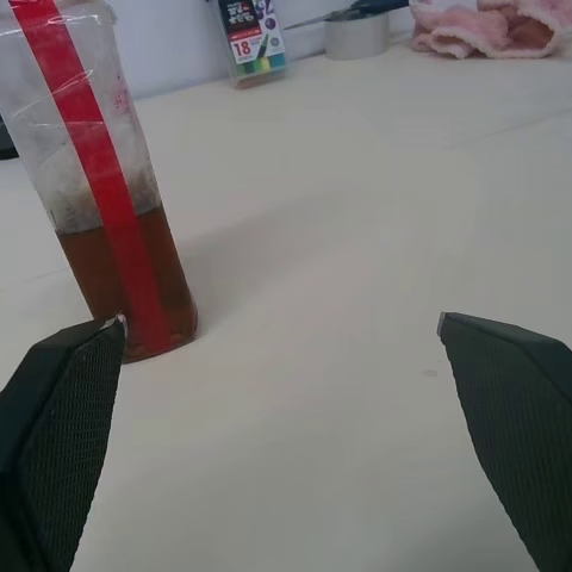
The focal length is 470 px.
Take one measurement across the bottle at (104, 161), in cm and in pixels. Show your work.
Physical size ≈ 4.2 cm
Endpoints: (37, 192), (146, 142)
Apparent size = √((146 − 37)² + (192 − 142)²) = 120 px
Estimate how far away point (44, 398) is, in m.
0.065
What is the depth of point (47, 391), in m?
0.066
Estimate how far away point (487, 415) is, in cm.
8.4
